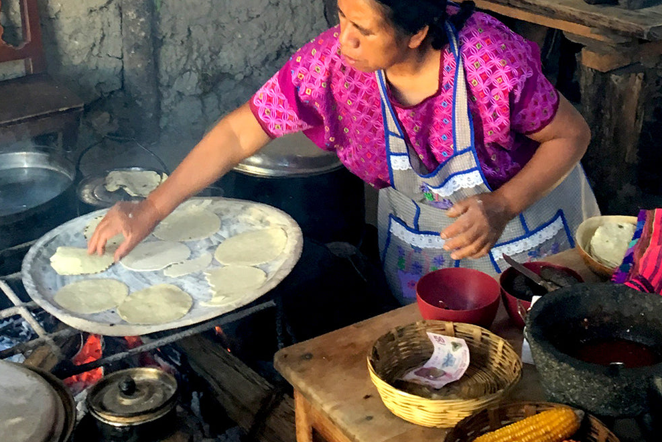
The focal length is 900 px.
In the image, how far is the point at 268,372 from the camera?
327cm

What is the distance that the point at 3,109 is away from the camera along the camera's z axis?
4.23m

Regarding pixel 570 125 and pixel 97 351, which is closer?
pixel 570 125

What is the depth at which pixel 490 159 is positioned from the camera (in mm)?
2775

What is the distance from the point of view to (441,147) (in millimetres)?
2785

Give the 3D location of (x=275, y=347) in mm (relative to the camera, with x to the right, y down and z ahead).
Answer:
(-205, 469, 3319)

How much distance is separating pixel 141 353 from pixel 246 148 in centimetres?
84

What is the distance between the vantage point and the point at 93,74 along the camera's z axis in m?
5.04

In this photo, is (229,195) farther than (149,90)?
No

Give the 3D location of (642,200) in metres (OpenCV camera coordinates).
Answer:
(1.82, -0.12, 5.37)

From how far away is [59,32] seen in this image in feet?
15.8

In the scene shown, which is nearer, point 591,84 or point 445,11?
point 445,11

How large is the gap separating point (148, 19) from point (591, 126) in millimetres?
2482

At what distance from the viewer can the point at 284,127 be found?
108 inches

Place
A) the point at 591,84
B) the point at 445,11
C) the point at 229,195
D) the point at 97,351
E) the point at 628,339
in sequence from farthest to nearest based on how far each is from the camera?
1. the point at 591,84
2. the point at 229,195
3. the point at 97,351
4. the point at 445,11
5. the point at 628,339

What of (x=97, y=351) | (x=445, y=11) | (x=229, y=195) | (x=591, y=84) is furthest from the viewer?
(x=591, y=84)

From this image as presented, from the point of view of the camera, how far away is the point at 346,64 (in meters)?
2.68

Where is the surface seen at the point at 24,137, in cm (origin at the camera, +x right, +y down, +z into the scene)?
(-145, -40, 418)

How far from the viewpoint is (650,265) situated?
2060mm

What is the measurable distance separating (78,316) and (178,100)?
3028mm

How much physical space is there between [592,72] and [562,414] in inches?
132

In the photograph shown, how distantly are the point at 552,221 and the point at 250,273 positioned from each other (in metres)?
1.05

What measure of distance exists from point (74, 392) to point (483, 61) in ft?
5.64
